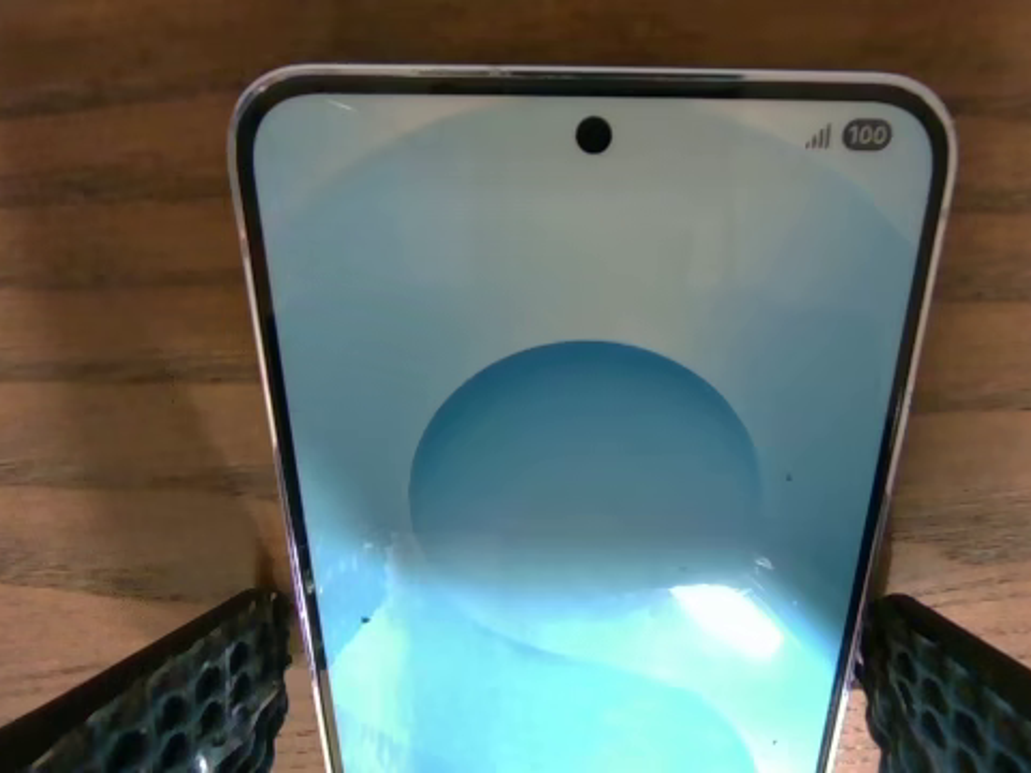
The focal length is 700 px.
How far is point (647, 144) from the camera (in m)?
0.069
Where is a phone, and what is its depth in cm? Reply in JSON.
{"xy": [591, 260], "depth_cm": 7.2}
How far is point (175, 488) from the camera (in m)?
0.087
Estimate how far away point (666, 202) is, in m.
0.070
